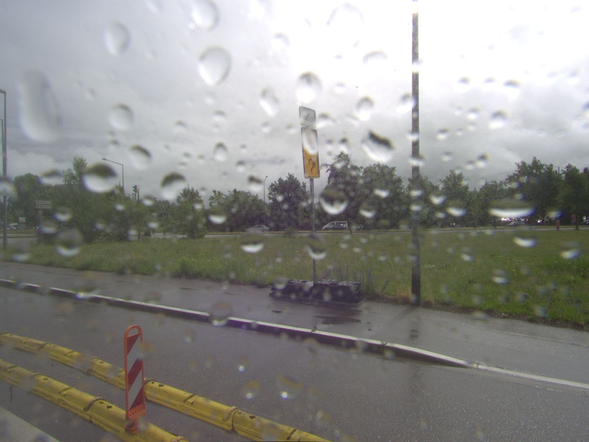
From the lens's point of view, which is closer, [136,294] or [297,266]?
[136,294]

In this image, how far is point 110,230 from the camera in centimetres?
2607

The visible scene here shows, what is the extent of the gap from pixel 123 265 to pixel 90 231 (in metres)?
17.1

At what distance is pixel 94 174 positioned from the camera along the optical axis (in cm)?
2640

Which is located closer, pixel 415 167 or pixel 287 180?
pixel 415 167

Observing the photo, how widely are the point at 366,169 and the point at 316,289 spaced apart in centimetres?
4110

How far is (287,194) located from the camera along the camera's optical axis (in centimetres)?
6845

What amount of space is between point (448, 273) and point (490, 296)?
119 inches

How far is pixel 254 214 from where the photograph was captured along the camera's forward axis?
244 ft

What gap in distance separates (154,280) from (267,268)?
2.93m

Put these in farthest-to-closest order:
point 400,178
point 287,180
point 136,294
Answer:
point 400,178
point 287,180
point 136,294

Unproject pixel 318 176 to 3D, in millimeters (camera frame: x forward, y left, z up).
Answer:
(7239, -475, 848)

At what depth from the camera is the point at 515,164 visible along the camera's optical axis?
56.5 meters

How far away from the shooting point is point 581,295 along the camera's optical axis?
21.1 ft

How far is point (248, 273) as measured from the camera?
9197 mm

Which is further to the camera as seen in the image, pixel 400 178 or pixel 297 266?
pixel 400 178

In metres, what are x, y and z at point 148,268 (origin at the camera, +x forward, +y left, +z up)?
(10.85, 4.47, -1.38)

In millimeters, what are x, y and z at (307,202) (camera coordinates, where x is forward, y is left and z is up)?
(72868, -2542, 3584)

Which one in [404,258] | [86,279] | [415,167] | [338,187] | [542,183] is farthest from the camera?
[542,183]

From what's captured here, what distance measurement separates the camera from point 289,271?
989cm

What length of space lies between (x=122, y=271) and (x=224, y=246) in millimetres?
11143

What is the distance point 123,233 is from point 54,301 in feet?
68.5

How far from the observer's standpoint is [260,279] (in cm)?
815
